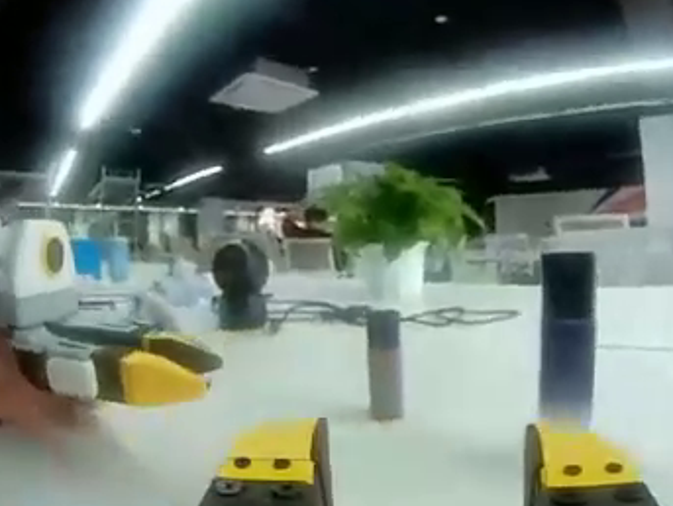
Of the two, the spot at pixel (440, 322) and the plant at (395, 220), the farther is the plant at (395, 220).
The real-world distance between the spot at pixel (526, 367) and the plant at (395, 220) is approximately 57.3 centimeters.
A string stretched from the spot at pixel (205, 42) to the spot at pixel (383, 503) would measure 377.1 centimeters.
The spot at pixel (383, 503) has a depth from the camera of 18.1 centimeters.
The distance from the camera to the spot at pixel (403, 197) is 90.3 centimeters.
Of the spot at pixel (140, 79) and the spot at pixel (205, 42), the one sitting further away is the spot at pixel (140, 79).
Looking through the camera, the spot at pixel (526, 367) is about 37.5 centimeters away.
